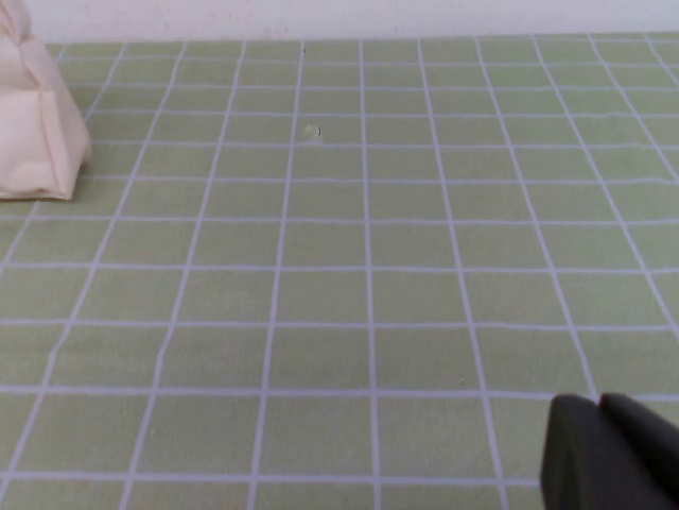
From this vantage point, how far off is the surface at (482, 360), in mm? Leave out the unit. 284
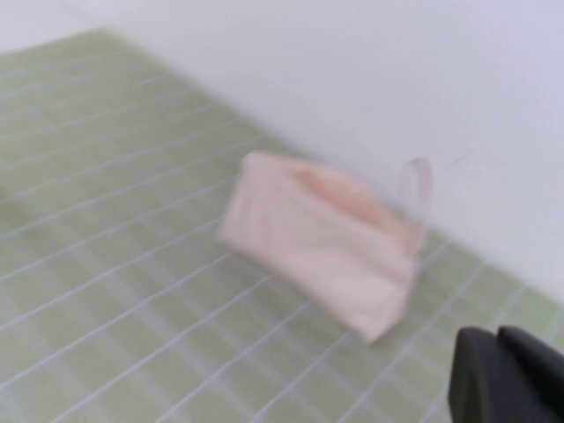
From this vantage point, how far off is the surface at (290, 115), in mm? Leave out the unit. 723
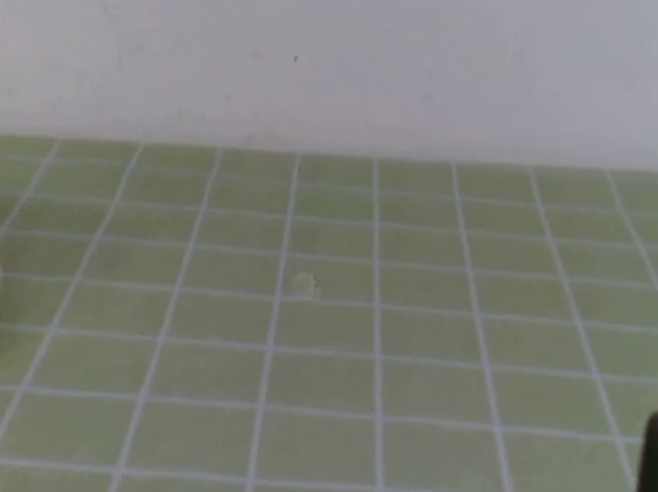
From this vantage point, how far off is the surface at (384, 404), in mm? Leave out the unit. 378
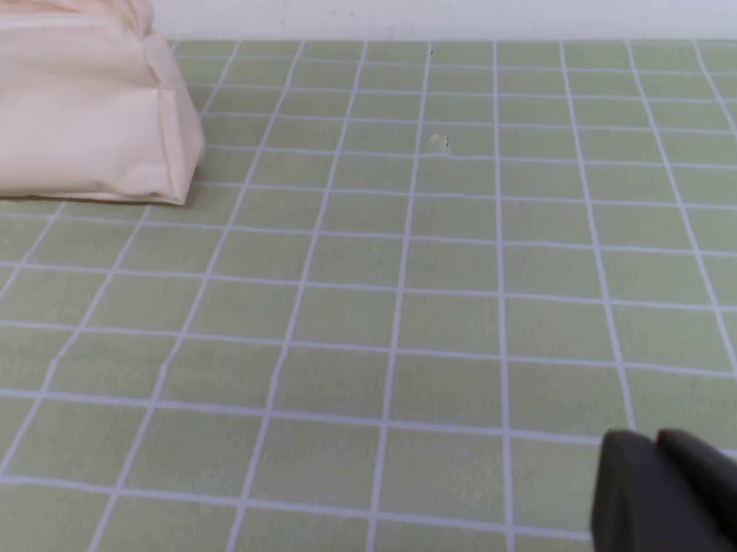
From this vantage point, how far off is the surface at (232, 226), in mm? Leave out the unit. 363
